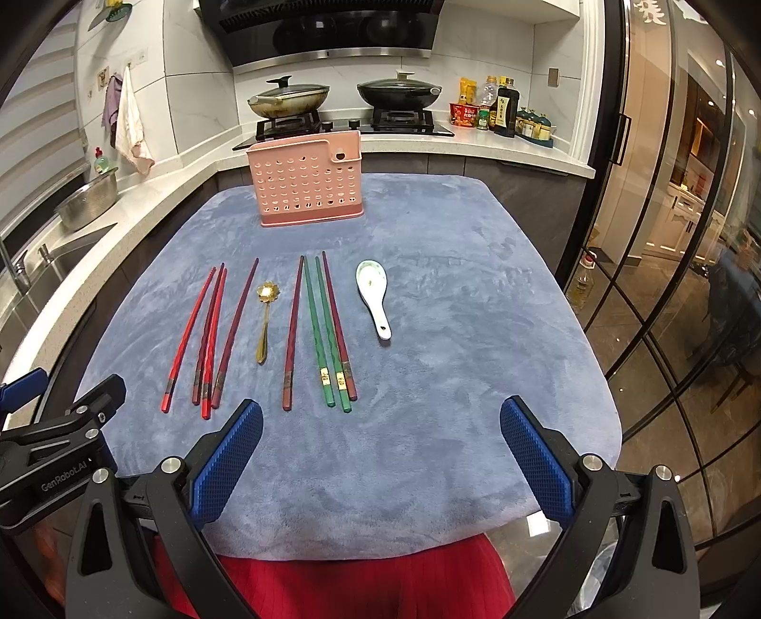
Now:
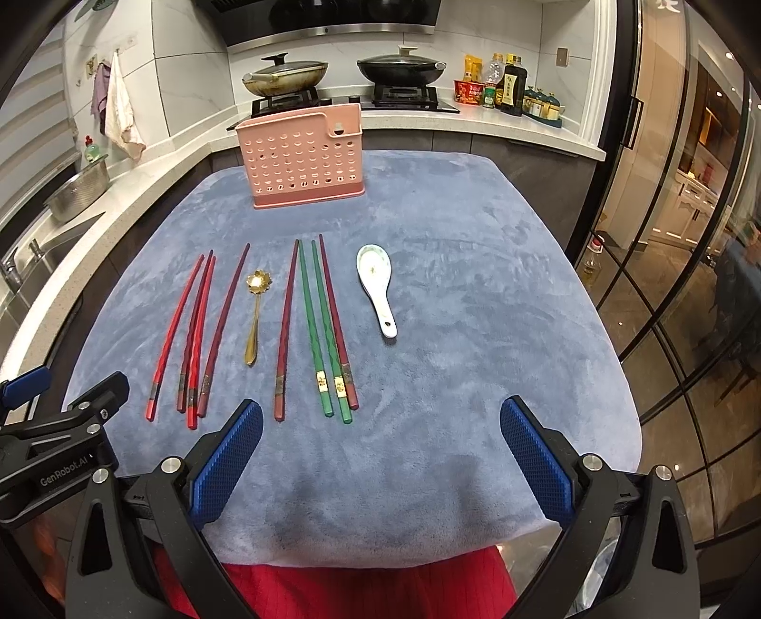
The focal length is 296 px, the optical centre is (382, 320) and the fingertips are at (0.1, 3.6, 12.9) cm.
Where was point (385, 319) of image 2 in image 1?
[381, 324]
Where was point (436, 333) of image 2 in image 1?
[425, 337]
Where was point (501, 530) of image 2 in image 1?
[486, 508]
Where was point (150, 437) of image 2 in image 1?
[164, 427]
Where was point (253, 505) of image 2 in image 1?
[261, 484]
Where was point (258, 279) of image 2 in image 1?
[267, 289]
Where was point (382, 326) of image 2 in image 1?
[378, 330]
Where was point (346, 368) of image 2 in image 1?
[347, 365]
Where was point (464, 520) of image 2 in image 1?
[450, 496]
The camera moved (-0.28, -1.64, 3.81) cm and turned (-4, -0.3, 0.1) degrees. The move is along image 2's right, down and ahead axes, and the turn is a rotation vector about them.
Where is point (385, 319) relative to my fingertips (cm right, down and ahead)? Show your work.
Same point in image 1: (381, 324)
Lens distortion: small
Corrected for the turn = (381, 324) rotated by (4, 0.3, -0.1) degrees = (383, 303)
Shift in y = 303 - 319 = -16 px
Pixels from centre = 303 - 320 = -17 px
Depth = (focal length * move down - pixels from centre * move ahead) / shift = (296 * (-1.64) - (-17) * 3.81) / (-16) = (-485.44 - (-64.77)) / (-16) = -420.67 / (-16) = 26.3 cm
Right of the camera = (x - centre x) * depth / focal length = (385 - 382) * 26.3 / 296 = 0.3 cm
Down from the camera = (y - centre y) * depth / focal length = (319 - 320) * 26.3 / 296 = -0.1 cm
Offset = (right, down, depth) - fingertips = (0.3, -0.1, 26.3) - (0.1, 3.6, 12.9) = (0.2, -3.7, 13.4) cm
Between the fingers? no
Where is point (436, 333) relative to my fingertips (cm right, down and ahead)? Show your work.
Same point in image 1: (425, 337)
Lens distortion: small
Corrected for the turn = (425, 337) rotated by (4, 0.3, -0.1) degrees = (427, 316)
Shift in y = 316 - 333 = -17 px
Pixels from centre = 316 - 320 = -4 px
Depth = (focal length * move down - pixels from centre * move ahead) / shift = (296 * (-1.64) - (-4) * 3.81) / (-17) = (-485.44 - (-15.24)) / (-17) = -470.2 / (-17) = 27.7 cm
Right of the camera = (x - centre x) * depth / focal length = (436 - 382) * 27.7 / 296 = 5.1 cm
Down from the camera = (y - centre y) * depth / focal length = (333 - 320) * 27.7 / 296 = 1.2 cm
Offset = (right, down, depth) - fingertips = (5.1, 1.2, 27.7) - (0.1, 3.6, 12.9) = (5.0, -2.4, 14.8) cm
Between the fingers? no
